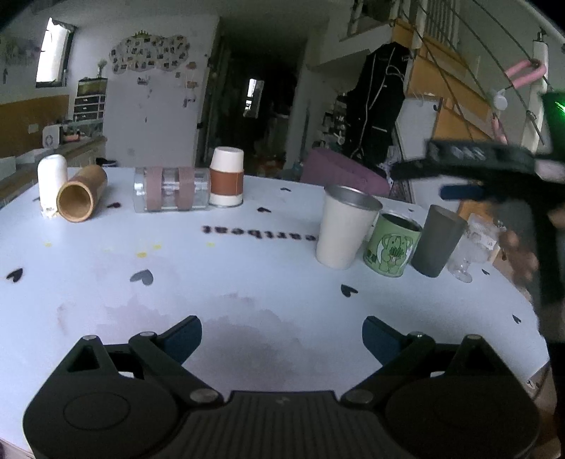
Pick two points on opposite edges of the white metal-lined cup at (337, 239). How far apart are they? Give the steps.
Physical size ≈ 11.7 cm
Opposite edges: (328, 267), (356, 189)
Size in pixels = √((356 − 328)² + (267 − 189)²) = 83 px
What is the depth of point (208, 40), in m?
1.89
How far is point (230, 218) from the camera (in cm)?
43.3
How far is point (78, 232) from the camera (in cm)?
30.6
